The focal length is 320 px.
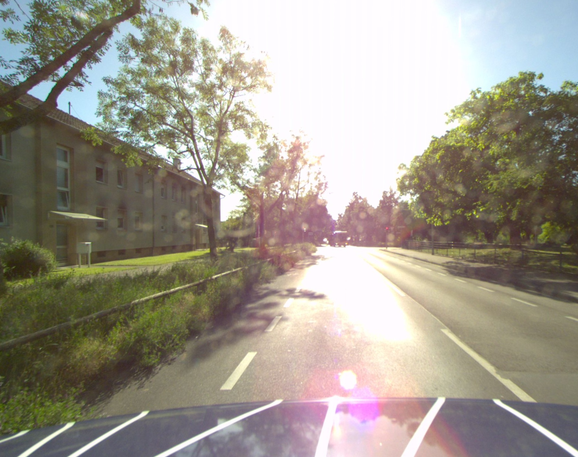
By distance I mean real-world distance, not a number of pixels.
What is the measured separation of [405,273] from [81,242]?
16855mm

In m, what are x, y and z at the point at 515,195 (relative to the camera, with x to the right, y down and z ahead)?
(9.75, -1.45, 12.32)

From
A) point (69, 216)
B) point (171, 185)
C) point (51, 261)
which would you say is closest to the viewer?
point (51, 261)

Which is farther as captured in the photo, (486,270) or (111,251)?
(111,251)

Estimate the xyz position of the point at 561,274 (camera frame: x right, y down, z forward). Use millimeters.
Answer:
(10467, 1767, 10610)

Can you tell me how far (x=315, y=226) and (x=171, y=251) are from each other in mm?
50161

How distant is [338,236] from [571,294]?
62.4 metres

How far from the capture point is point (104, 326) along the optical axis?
454 cm

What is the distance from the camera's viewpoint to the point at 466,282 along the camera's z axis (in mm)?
11110

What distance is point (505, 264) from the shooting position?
14.9m

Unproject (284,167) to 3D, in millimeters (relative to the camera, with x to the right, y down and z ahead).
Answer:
(-109, -4129, 21968)

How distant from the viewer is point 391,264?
19.0 meters

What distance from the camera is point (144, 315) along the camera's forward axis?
208 inches

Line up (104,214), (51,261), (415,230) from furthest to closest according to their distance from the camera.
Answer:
(415,230) > (104,214) > (51,261)

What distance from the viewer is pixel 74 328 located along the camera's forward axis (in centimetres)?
423

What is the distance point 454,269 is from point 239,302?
472 inches

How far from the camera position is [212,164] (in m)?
15.6

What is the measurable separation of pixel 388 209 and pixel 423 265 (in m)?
59.5

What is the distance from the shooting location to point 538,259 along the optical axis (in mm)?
14601

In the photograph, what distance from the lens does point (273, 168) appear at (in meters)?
21.8

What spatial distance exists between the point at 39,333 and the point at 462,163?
23.2m

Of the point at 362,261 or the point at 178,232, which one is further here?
the point at 178,232

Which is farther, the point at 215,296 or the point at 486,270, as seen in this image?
the point at 486,270
